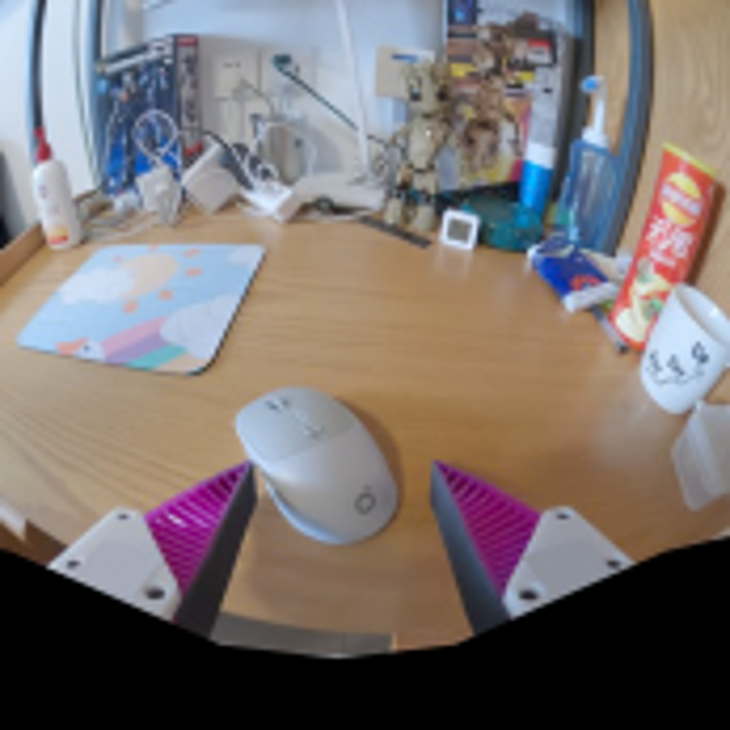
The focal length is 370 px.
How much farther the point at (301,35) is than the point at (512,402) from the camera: 0.142 m.
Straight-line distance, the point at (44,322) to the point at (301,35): 0.560 m.
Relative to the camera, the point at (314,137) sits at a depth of 0.532 m.
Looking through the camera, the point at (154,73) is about 0.372 m away.
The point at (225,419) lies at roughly 0.235 m from the camera.
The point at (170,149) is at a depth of 0.472 m.
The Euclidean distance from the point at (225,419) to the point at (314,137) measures 0.514 m.
